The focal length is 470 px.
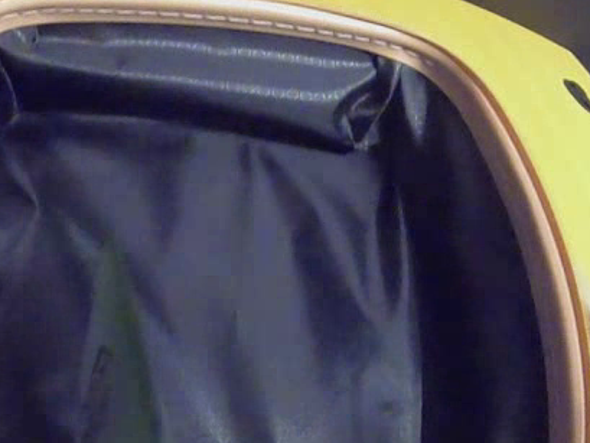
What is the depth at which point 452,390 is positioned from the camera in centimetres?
17.6

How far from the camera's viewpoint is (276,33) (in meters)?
0.19

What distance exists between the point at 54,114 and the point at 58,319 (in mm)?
104

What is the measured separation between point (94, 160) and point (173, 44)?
0.07 m

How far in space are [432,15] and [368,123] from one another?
0.29m

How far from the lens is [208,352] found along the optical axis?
0.17 m

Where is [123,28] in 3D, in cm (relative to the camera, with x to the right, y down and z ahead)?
(-6.2, -9.2, 16.5)

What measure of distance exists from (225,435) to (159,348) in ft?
0.15

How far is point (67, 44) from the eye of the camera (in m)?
0.16

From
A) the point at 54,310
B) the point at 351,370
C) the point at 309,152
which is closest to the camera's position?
the point at 54,310

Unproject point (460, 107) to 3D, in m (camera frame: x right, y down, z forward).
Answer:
(0.081, -0.060, 0.203)

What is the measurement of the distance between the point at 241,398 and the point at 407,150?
15.1cm

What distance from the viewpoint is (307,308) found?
0.19 m

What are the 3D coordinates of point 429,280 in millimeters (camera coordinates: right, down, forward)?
(62, 28, 203)

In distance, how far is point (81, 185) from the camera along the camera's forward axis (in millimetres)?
176

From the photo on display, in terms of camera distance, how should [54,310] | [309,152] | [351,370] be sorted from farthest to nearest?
[309,152]
[351,370]
[54,310]

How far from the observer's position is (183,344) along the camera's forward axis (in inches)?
6.40

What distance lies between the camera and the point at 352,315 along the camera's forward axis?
0.20 m

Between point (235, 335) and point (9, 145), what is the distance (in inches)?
5.28

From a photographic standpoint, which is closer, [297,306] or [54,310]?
[54,310]

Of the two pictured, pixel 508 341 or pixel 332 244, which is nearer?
pixel 508 341

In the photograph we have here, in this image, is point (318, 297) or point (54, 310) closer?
point (54, 310)

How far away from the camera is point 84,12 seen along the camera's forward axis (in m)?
0.15
